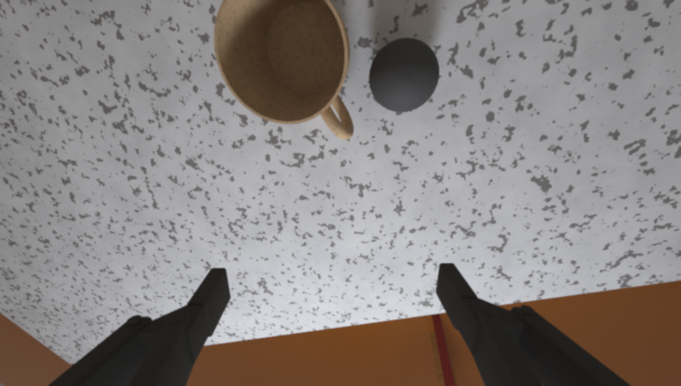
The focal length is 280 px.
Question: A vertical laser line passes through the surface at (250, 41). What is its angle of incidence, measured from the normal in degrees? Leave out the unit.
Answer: 83

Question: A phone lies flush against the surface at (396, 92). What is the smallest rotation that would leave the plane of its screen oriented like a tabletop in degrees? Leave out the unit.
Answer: 21

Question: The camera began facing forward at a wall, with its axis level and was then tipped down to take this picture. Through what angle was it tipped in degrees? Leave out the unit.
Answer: 60

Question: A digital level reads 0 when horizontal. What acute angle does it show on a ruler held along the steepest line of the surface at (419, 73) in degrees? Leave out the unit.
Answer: 23

